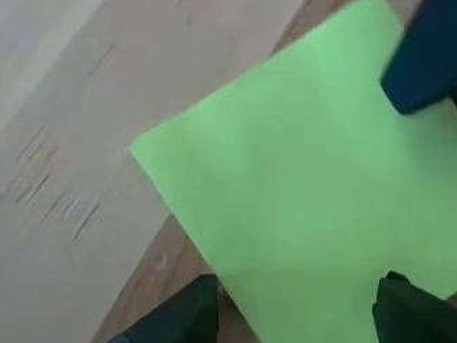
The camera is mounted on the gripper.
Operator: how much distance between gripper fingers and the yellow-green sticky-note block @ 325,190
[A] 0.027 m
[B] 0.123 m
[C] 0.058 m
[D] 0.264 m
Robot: A
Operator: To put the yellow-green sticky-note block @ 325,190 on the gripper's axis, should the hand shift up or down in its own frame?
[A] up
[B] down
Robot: A
